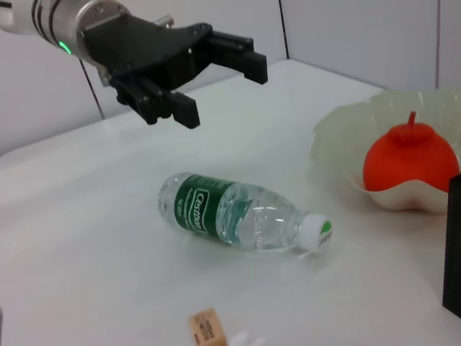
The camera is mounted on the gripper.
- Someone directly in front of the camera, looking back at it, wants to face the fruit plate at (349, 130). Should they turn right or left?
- left
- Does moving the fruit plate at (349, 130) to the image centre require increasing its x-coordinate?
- no
